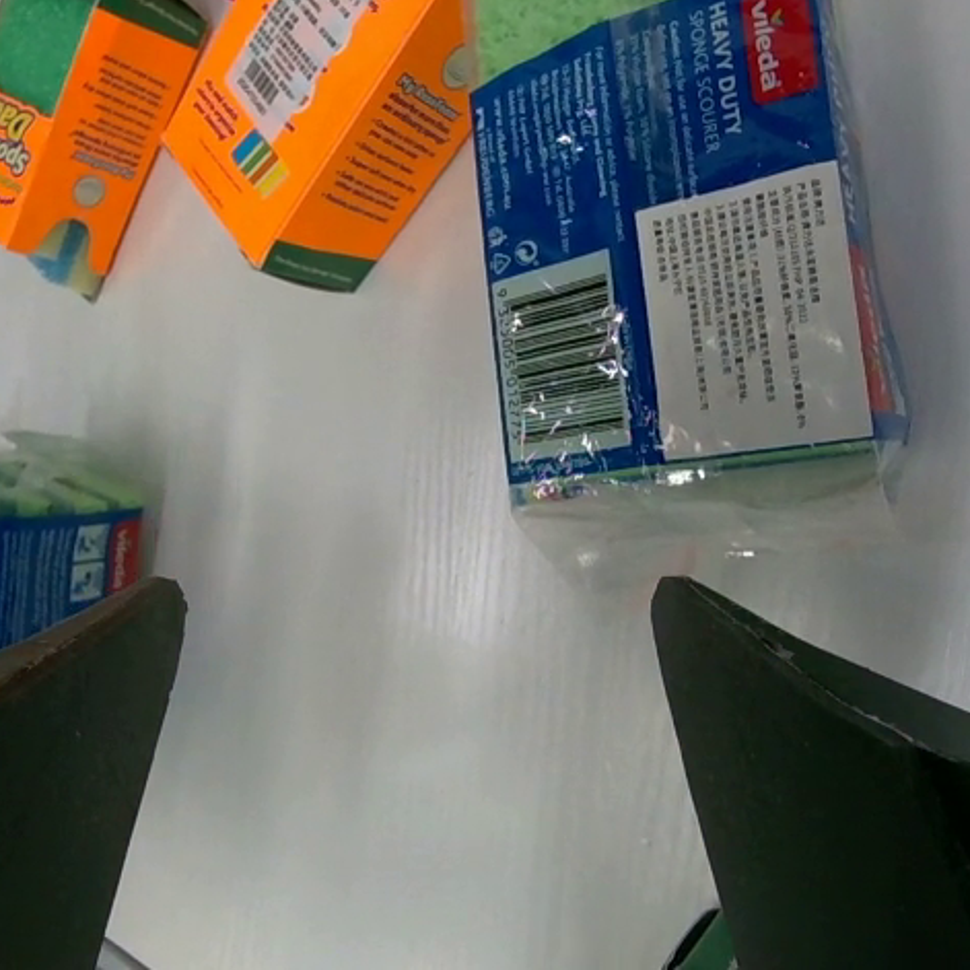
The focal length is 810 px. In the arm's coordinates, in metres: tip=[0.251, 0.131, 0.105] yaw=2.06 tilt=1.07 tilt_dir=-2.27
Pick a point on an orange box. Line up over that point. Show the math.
Orange box: at (318, 124)
Spot straight below the gripper: (605, 578)
Error right in the picture ≈ -0.065 m
Error up in the picture ≈ 0.129 m
Picture right, in the arm's axes = (cos(yaw), sin(yaw)) = (cos(2.06), sin(2.06)) = (-0.470, 0.883)
Picture up, in the arm's axes = (-sin(yaw), cos(yaw)) = (-0.883, -0.470)
Move = error right · picture right + error up · picture up = -0.065 · (-0.470, 0.883) + 0.129 · (-0.883, -0.470) = (-0.083, -0.118) m
Goal = tip + move = (0.251, 0.131) + (-0.083, -0.118) = (0.168, 0.013) m
Distance to move = √((-0.083)² + (-0.118)²) = 0.144 m
Already lined up (within 0.02 m)? 0.144 ≥ 0.02, so no
